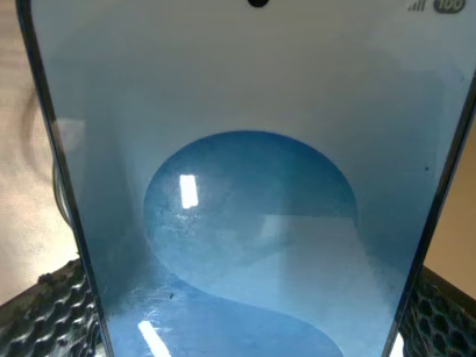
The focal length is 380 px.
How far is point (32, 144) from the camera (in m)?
0.19
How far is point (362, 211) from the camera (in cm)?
7.4
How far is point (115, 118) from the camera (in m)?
0.07
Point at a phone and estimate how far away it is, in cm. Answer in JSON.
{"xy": [260, 84], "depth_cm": 6.4}
